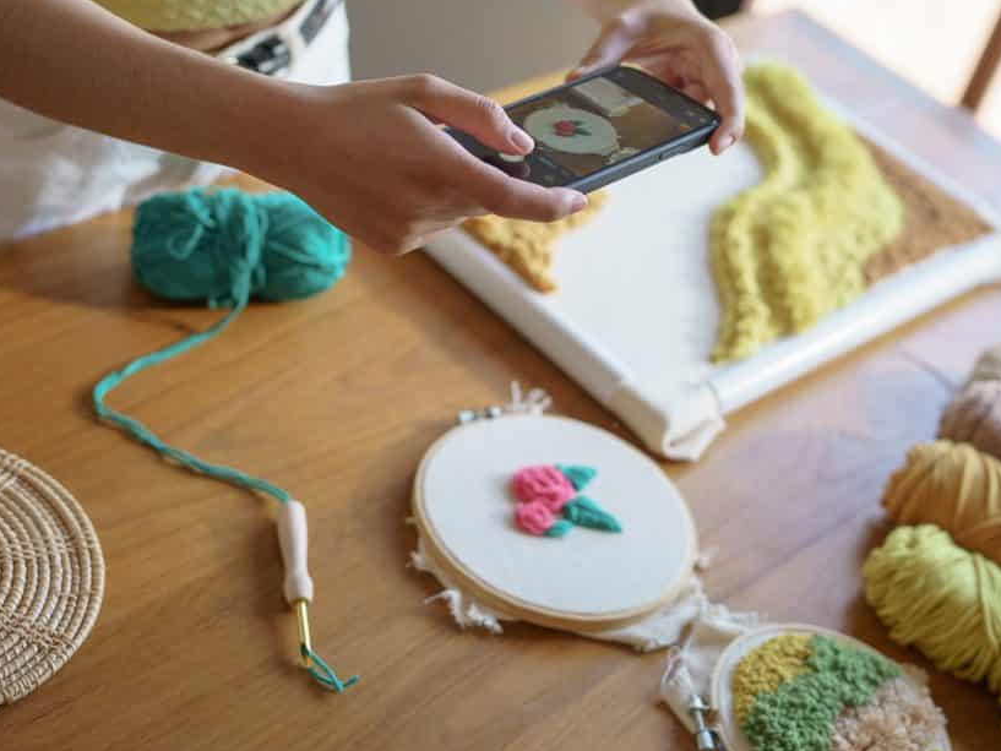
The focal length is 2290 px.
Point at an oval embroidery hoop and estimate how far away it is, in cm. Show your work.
Location: (555, 564)
Opposite edges: (415, 479), (691, 571)
Size in pixels = sqrt((691 - 415)^2 + (571 - 479)^2) = 291 px
Real size: about 17.1 cm
Depth = focal length * real size / size in pixels = 2290 * 17.1 / 291 = 134.6 cm
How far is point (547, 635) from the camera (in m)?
1.30
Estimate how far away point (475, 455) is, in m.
1.38
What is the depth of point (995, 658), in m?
1.32
